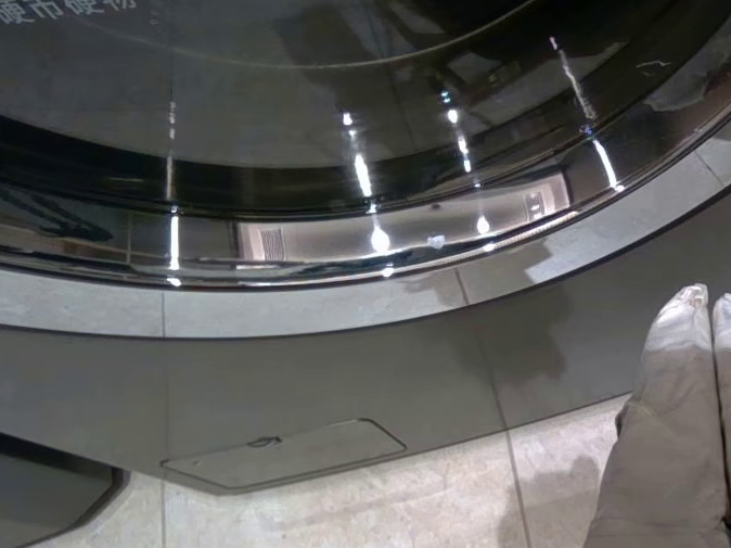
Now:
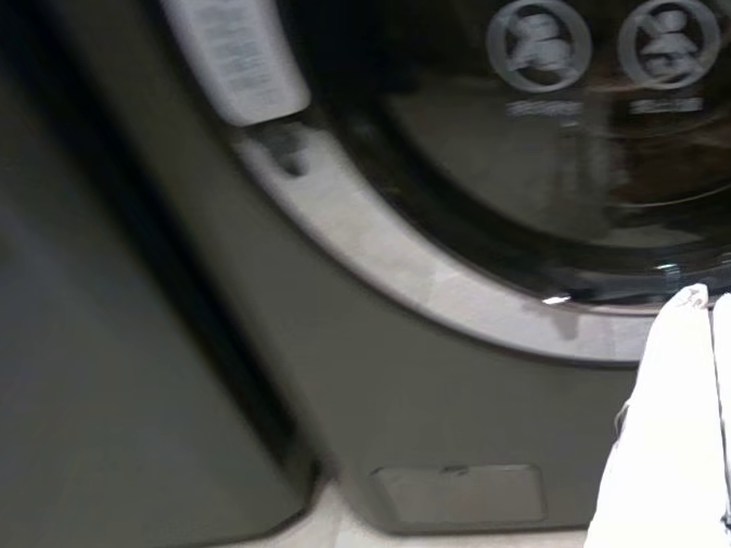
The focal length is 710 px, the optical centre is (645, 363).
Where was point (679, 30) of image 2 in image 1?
out of view
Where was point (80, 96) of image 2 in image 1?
out of view
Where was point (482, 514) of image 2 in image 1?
[327, 463]
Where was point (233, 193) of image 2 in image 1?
out of view
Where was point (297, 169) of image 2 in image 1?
out of view
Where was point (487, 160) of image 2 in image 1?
[19, 110]
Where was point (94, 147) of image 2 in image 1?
out of view
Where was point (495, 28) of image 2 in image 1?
out of view
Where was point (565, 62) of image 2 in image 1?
out of view
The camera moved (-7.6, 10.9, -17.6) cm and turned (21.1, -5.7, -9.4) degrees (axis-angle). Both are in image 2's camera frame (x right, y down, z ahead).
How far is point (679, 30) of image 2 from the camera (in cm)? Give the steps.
Same point in image 1: out of view, so can't triangulate
Depth by eye ~ 40.2 cm
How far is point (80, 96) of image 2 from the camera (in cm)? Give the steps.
Same point in image 1: out of view, so can't triangulate
Depth by eye ~ 44.8 cm
